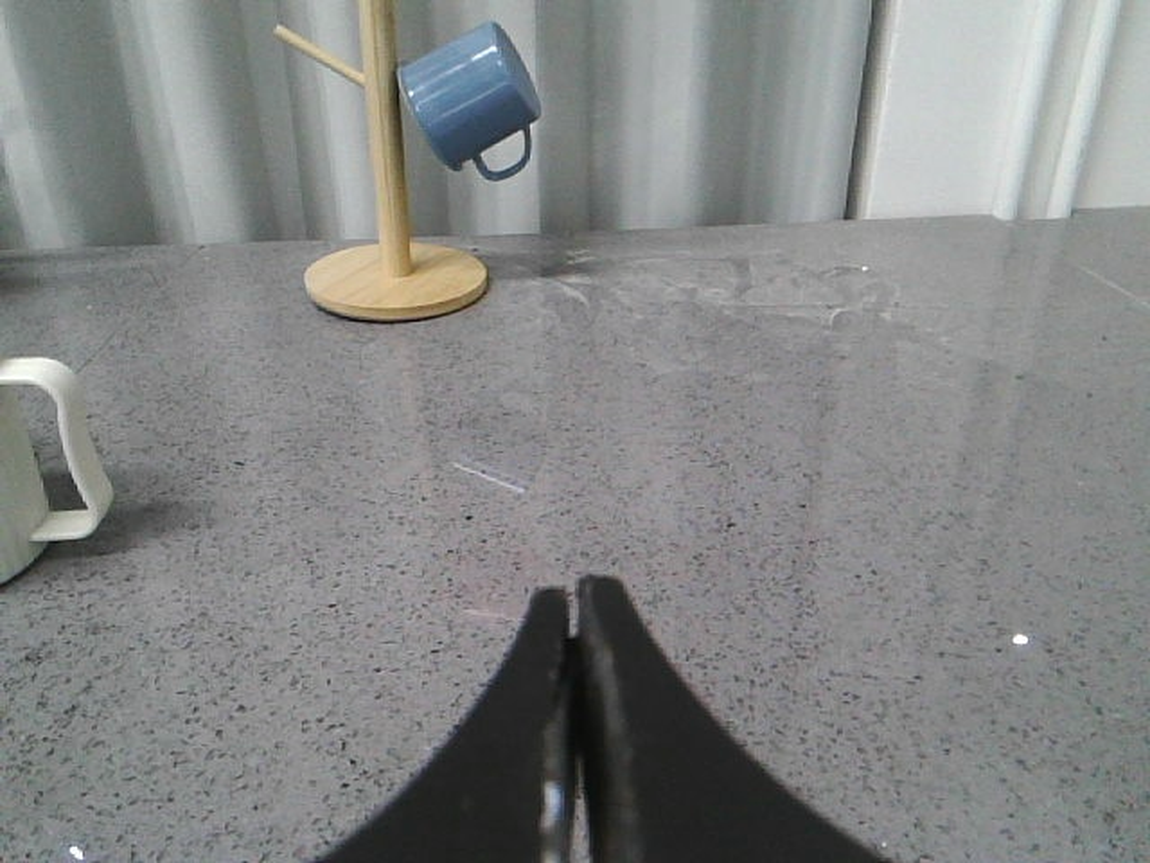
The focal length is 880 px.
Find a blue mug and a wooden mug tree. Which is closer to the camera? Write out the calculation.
Blue mug: at (469, 90), depth: about 53.1 cm
Wooden mug tree: at (389, 279), depth: about 60.6 cm
Compare the depths: 53.1 < 60.6
Closer to the camera: blue mug
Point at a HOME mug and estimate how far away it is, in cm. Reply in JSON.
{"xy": [29, 525], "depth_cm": 34.6}
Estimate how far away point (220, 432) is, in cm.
44.9
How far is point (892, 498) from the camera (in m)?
0.39
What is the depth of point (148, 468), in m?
0.42
